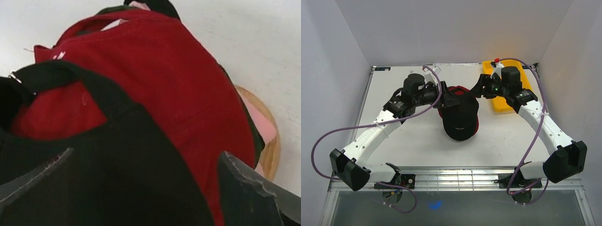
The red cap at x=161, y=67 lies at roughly 7.4 inches from the camera.
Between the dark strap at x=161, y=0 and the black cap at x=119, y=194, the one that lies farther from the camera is the dark strap.
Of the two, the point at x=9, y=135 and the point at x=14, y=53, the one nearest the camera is the point at x=9, y=135.
